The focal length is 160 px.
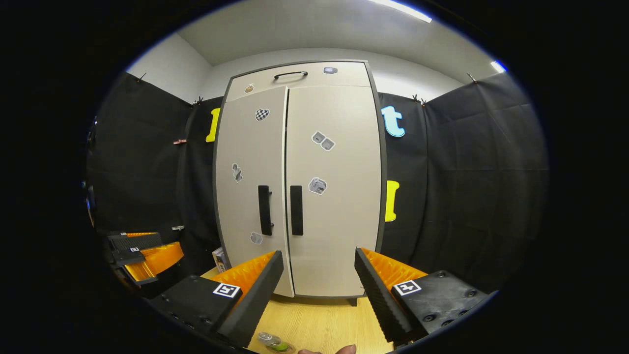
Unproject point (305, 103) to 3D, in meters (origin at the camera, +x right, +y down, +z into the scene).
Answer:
(-0.028, -0.242, 0.388)

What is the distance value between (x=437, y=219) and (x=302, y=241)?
3.395 feet

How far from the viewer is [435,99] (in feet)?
2.825

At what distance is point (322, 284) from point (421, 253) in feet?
3.367

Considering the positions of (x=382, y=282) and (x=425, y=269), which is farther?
(x=425, y=269)

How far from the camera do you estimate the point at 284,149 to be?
38.8cm

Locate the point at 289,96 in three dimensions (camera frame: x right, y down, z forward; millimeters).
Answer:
(-76, -272, 388)

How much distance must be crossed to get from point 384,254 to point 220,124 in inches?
53.76

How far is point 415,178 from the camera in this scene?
40.51 inches

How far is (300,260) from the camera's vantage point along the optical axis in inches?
15.50

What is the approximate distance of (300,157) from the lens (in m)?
0.387

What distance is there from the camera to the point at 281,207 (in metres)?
0.375

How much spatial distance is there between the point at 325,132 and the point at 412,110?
3.884 ft

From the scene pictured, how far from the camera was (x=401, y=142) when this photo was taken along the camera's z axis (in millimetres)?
1033

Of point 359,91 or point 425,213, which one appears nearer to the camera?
point 359,91

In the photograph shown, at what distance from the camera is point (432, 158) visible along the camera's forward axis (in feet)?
3.205

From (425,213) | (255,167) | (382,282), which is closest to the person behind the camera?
(382,282)

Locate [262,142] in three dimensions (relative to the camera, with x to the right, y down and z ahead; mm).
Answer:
(-138, -113, 383)

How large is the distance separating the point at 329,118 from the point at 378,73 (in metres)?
1.336

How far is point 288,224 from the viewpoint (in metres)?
0.389

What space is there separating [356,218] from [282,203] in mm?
194

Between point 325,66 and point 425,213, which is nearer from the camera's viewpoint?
point 325,66

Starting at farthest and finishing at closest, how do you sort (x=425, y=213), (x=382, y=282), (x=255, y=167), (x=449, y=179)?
(x=425, y=213) > (x=449, y=179) > (x=255, y=167) > (x=382, y=282)
